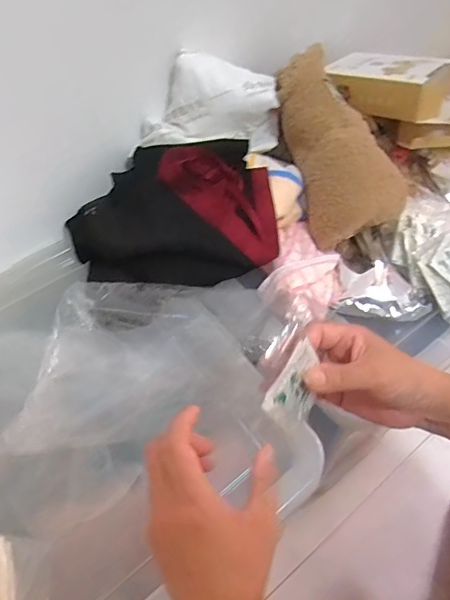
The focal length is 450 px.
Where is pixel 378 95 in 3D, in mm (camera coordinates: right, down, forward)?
(227, -304, 669)

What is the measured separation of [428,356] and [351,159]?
262 mm

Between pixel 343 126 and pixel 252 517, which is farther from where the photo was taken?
pixel 343 126

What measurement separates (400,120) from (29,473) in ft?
2.227

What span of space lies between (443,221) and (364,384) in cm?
37.0

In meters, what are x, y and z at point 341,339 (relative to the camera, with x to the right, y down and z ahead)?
(0.096, 0.033, 0.369)

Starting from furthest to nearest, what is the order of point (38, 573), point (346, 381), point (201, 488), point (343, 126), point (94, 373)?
point (343, 126), point (94, 373), point (38, 573), point (346, 381), point (201, 488)

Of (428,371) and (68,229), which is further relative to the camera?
(68,229)

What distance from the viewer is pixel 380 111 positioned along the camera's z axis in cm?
68.8

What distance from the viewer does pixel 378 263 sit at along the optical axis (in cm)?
59.2

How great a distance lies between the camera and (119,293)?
0.533 m

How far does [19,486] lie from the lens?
0.459m

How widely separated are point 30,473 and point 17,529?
2.39 inches

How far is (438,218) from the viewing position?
607mm

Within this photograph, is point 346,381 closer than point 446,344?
Yes

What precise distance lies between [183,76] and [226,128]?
88mm

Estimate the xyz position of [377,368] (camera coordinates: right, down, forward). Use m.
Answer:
(0.114, 0.052, 0.336)

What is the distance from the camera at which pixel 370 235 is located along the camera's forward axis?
614mm

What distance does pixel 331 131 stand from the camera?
1.910ft

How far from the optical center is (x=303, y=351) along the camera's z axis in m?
0.318

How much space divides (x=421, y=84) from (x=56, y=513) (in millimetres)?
700

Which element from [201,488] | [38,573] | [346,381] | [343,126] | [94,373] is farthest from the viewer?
[343,126]

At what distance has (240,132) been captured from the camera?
63.9 cm
